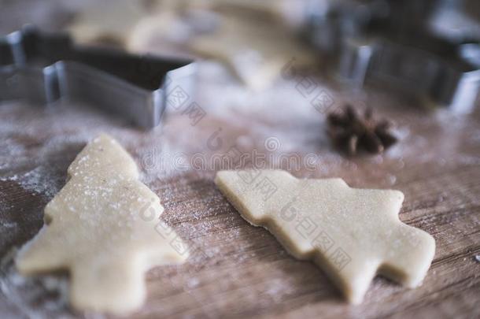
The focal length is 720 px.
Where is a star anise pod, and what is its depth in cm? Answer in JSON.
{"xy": [360, 131], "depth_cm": 28.5}
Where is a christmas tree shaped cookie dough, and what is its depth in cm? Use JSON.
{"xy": [333, 227], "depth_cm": 23.6}
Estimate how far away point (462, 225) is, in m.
0.250
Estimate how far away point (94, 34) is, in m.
0.326
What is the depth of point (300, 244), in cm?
23.1
